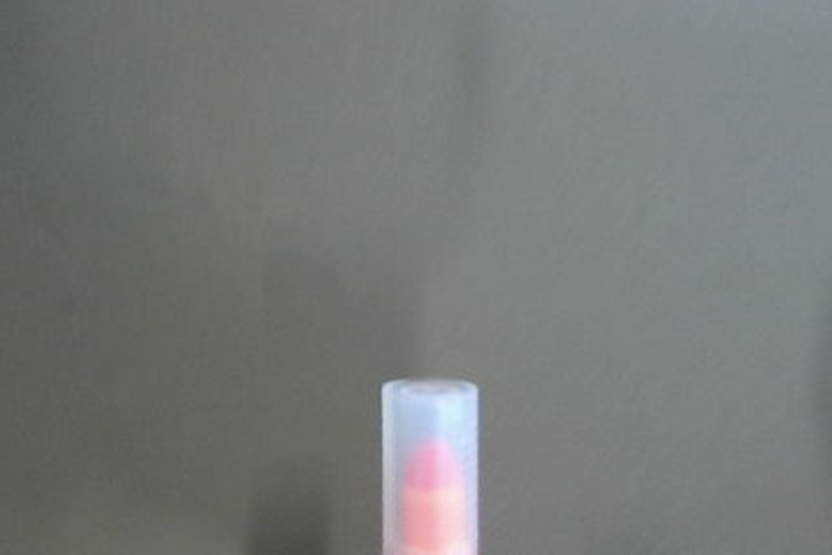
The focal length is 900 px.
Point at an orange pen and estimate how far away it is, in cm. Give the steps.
Pixel: (429, 414)
Edges: (384, 514), (476, 514)
Size in pixels = 476 - 384 = 92 px
Real size: about 1.6 cm
Distance from the camera = focal length * real size / size in pixels = 900 * 1.6 / 92 = 15.7 cm
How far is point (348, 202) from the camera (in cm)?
19.9
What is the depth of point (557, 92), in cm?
20.4
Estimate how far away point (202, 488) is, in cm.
19.1
